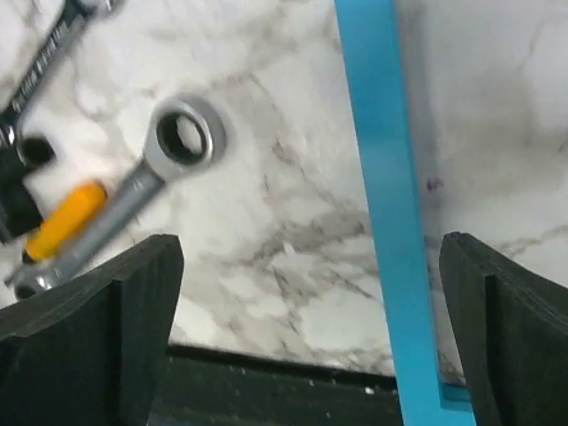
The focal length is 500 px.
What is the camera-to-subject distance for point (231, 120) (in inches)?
9.26

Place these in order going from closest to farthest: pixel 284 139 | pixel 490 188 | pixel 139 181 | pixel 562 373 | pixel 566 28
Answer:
pixel 562 373 < pixel 566 28 < pixel 490 188 < pixel 284 139 < pixel 139 181

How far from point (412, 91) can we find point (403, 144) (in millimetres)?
25

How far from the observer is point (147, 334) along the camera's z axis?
126mm

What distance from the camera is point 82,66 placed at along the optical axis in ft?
0.859

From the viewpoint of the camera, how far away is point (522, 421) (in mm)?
89

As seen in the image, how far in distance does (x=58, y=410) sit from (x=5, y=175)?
0.818ft

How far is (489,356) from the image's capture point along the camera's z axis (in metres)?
0.107

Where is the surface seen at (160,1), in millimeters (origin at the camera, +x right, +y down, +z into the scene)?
(-55, -95, 224)

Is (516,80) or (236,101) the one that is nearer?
(516,80)

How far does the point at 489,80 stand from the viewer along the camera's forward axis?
0.576ft

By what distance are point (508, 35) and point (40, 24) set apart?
0.748 feet

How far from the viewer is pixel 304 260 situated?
253mm

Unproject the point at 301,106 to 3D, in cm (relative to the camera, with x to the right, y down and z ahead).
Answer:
(0.8, -4.6, 21.5)

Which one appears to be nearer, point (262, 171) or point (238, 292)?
point (262, 171)

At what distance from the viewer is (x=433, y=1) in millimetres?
172

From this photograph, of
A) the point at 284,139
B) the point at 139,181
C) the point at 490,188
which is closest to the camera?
the point at 490,188

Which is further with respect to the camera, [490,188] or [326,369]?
[326,369]

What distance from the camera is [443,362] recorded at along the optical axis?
24.2 cm

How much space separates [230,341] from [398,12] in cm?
20.9

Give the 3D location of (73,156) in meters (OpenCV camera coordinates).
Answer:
(-0.119, -0.033, 0.294)

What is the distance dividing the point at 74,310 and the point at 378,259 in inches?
5.41

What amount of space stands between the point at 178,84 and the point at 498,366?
0.627 ft
